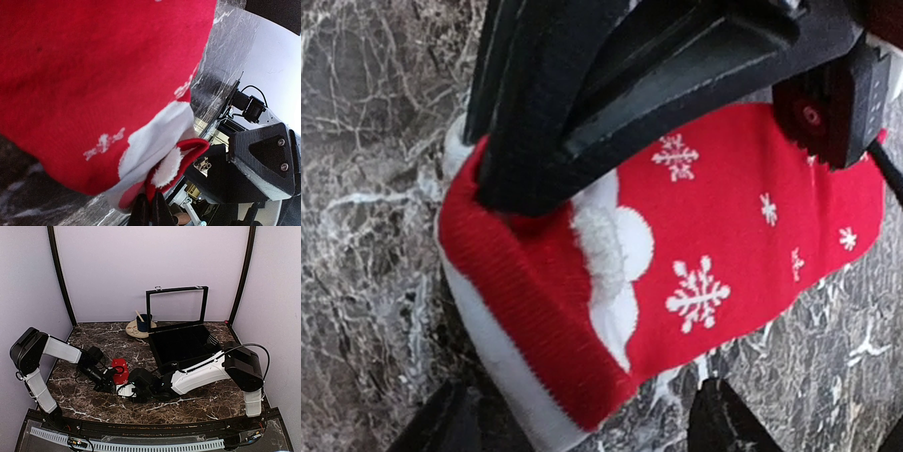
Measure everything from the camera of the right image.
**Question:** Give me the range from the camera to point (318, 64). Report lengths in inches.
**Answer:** 3.4 inches.

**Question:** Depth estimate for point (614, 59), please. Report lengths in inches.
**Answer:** 3.5 inches.

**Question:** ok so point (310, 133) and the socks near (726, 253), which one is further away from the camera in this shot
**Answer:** The socks near (726, 253).

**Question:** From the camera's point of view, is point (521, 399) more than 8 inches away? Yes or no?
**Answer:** No.

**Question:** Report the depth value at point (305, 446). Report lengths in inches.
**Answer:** 3.2 inches.

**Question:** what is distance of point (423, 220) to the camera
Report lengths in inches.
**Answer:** 4.0 inches.

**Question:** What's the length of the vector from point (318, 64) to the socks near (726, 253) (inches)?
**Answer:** 5.1 inches.

